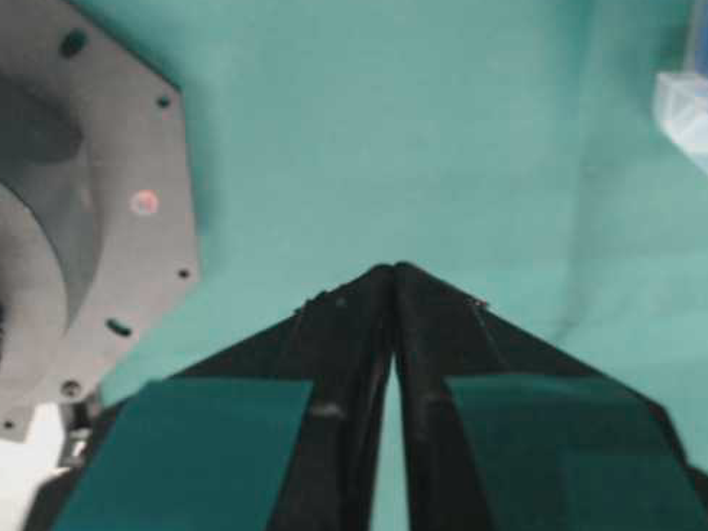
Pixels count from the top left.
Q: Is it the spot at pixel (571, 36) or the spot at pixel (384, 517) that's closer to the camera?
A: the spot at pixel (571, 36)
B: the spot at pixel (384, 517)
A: A
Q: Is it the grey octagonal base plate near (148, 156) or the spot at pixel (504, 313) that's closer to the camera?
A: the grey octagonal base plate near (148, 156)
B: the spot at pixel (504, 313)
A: A
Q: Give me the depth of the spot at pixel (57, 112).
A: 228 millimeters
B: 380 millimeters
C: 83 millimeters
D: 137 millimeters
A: B
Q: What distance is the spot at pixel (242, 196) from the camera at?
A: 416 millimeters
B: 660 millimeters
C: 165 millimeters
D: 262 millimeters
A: A
